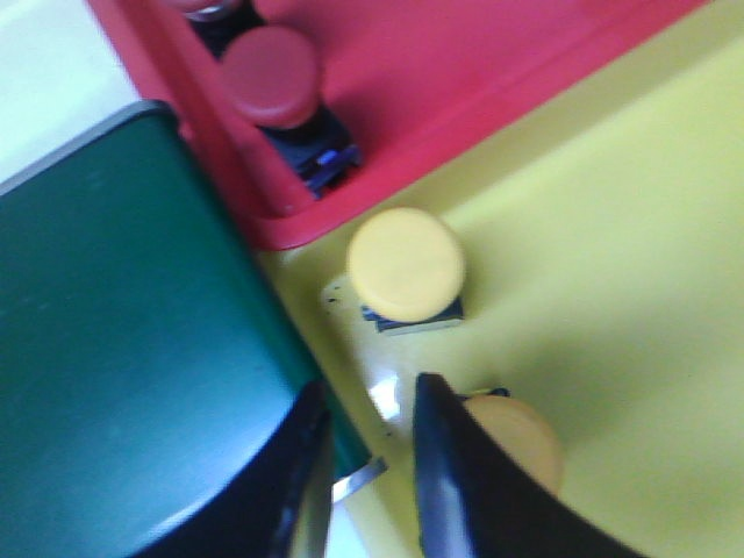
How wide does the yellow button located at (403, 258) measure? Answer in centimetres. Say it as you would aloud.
Four centimetres

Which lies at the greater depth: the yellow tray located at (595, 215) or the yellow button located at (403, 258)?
The yellow tray

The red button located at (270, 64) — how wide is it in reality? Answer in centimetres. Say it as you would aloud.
Four centimetres

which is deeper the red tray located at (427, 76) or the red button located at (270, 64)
The red tray

